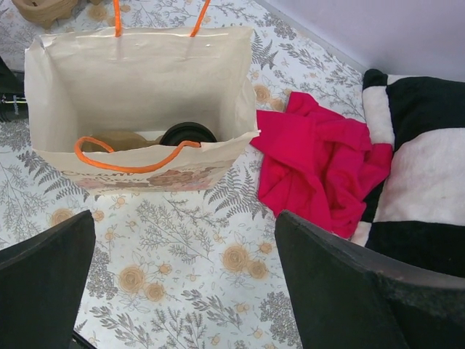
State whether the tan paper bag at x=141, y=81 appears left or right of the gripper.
Left.
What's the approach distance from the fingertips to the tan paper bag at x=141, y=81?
26.4 cm.
